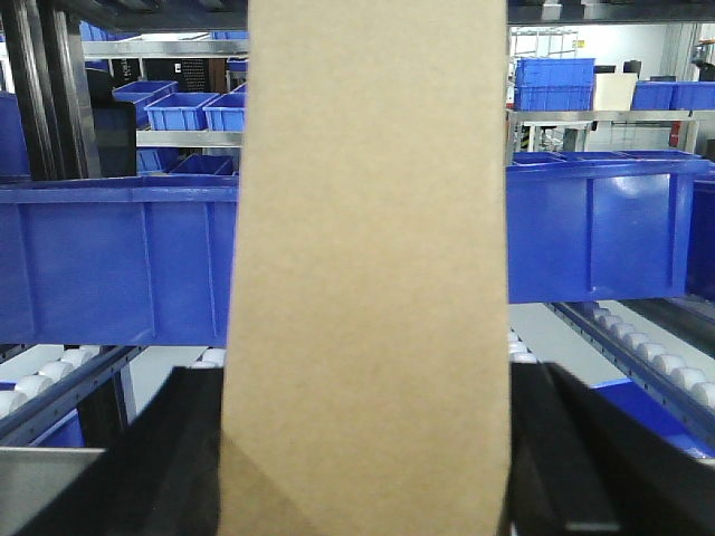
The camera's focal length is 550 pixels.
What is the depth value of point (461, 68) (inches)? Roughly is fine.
Approximately 4 in.

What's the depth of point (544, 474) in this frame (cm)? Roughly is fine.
Approximately 7 cm.

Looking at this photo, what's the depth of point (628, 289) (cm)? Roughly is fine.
Approximately 69 cm.

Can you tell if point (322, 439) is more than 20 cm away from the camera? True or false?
False.

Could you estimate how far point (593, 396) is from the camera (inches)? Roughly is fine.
Approximately 4 in.

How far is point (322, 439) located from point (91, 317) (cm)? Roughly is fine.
Approximately 58 cm.

